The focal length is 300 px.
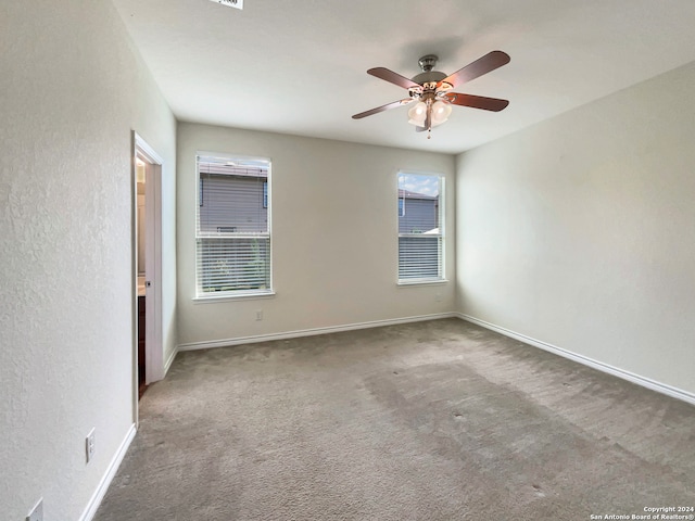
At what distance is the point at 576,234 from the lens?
10.5 feet

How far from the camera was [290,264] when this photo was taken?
3934 millimetres

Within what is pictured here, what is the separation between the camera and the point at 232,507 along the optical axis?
149 cm

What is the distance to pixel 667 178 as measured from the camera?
2.51 m

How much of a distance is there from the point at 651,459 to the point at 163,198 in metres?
4.12

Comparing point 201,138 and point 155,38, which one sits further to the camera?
point 201,138

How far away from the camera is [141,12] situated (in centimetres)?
179

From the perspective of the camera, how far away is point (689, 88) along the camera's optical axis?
2.35 meters

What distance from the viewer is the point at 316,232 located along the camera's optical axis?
13.3 ft

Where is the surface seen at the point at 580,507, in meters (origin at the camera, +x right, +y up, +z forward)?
(1.15, -1.22, 1.48)

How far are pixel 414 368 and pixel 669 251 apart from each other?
94.3 inches

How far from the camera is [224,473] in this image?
1.70m

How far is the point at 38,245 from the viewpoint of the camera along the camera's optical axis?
3.63ft

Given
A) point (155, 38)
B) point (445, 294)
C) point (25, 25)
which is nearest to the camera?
point (25, 25)

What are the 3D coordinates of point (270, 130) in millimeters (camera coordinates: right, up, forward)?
(-951, 1612, 3732)

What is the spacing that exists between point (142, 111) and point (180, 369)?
7.75 feet

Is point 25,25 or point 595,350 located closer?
point 25,25

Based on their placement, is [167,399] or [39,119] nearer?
[39,119]

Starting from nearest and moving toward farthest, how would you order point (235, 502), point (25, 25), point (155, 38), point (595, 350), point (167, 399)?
point (25, 25)
point (235, 502)
point (155, 38)
point (167, 399)
point (595, 350)

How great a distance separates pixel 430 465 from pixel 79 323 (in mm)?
1982

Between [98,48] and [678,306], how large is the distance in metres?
4.37

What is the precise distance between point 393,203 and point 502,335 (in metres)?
2.38

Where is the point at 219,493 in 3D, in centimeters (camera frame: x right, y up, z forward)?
(-67, -122, 157)
